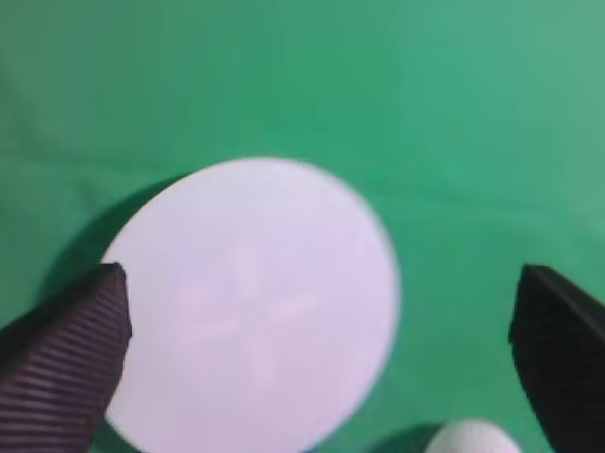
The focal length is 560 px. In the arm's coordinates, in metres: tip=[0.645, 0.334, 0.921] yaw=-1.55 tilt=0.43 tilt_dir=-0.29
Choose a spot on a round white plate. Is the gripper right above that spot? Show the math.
Round white plate: at (254, 304)
Going straight down, the gripper lands at: (287, 248)
Gap right in the image ~ -0.012 m
Gap up in the image ~ -0.022 m
Image right, in the arm's axes = (cos(yaw), sin(yaw)) = (cos(-1.55), sin(-1.55)) = (0.021, -1.000)
Image up, in the arm's axes = (-sin(yaw), cos(yaw)) = (1.000, 0.021)
Move = gap right * image right + gap up * image up = -0.012 * (0.021, -1.000) + (-0.022) * (1.000, 0.021) = (-0.022, 0.012) m
Goal = tip + move = (0.645, 0.334) + (-0.022, 0.012) = (0.623, 0.346) m
Distance to move = sqrt((-0.022)**2 + 0.012**2) = 0.025 m
Lined up (within 0.02 m)? 0.025 >= 0.02, so no
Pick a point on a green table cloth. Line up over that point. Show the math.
Green table cloth: at (408, 75)
Going straight down, the gripper lands at: (287, 248)
Gap right in the image ~ 0.050 m
Gap up in the image ~ 0.071 m
Image right, in the arm's axes = (cos(yaw), sin(yaw)) = (cos(-1.55), sin(-1.55)) = (0.021, -1.000)
Image up, in the arm's axes = (-sin(yaw), cos(yaw)) = (1.000, 0.021)
Move = gap right * image right + gap up * image up = 0.050 * (0.021, -1.000) + 0.071 * (1.000, 0.021) = (0.072, -0.049) m
Goal = tip + move = (0.645, 0.334) + (0.072, -0.049) = (0.717, 0.285) m
Distance to move = sqrt(0.072**2 + (-0.049)**2) = 0.087 m
Lined up to begin with (within 0.02 m)? 0.087 >= 0.02, so no
